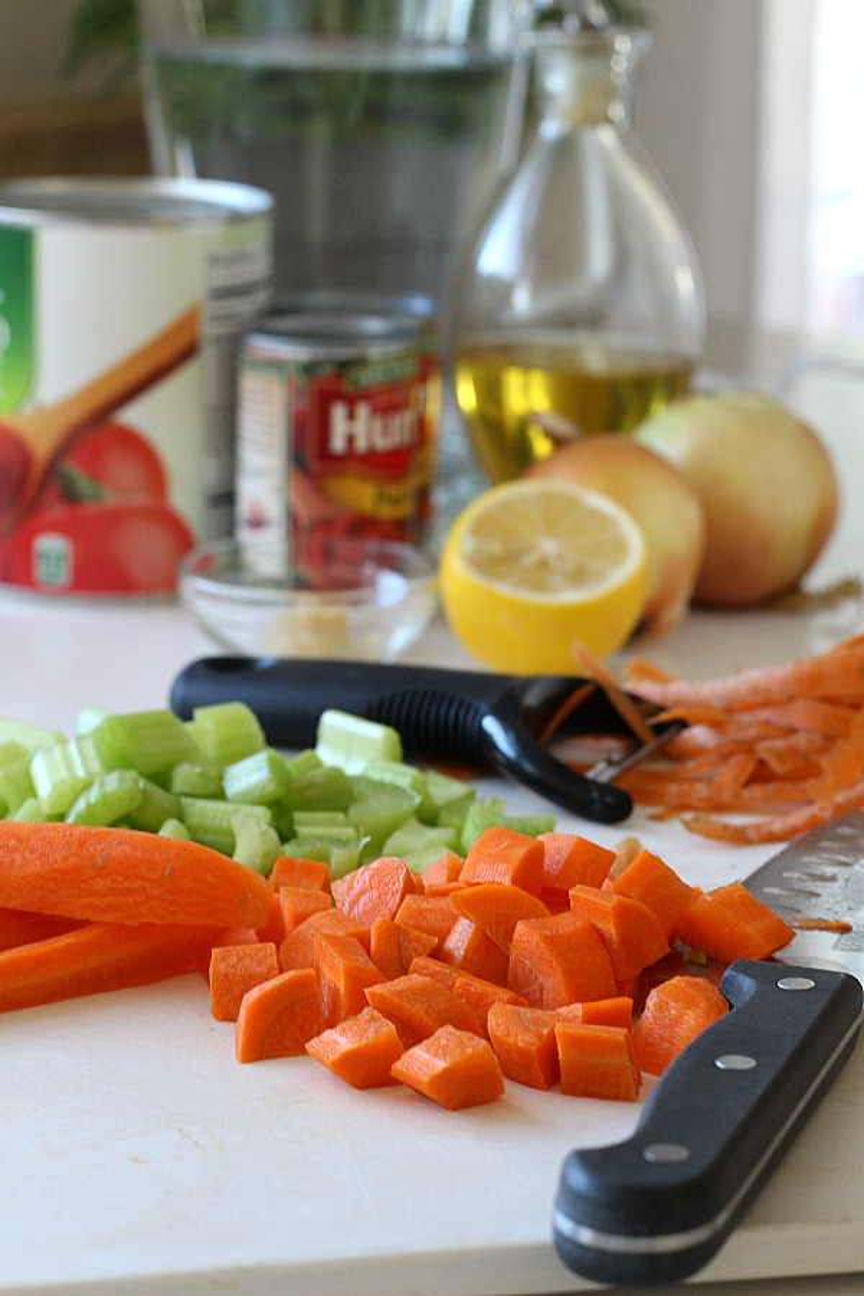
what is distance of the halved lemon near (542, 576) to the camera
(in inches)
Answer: 30.6 inches
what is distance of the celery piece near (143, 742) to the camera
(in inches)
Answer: 25.3 inches
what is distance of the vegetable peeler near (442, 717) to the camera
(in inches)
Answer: 27.5 inches
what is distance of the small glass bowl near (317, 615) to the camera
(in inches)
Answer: 30.5 inches
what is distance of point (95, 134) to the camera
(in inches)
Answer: 41.9 inches
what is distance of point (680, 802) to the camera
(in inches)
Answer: 26.9 inches
